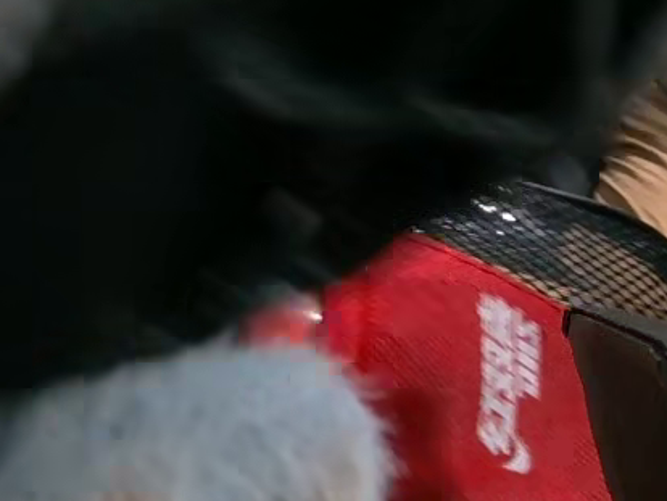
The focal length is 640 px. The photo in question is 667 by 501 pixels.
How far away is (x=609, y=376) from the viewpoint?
9.2 cm

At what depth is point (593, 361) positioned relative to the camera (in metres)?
0.097

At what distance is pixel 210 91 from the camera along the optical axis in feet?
0.222

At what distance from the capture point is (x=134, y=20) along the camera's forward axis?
0.088 metres

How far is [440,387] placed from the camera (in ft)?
0.468

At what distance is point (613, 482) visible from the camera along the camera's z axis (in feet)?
0.304

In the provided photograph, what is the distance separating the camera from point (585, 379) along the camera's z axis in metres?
0.103

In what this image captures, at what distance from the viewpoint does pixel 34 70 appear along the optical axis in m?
0.083

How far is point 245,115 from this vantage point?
69mm
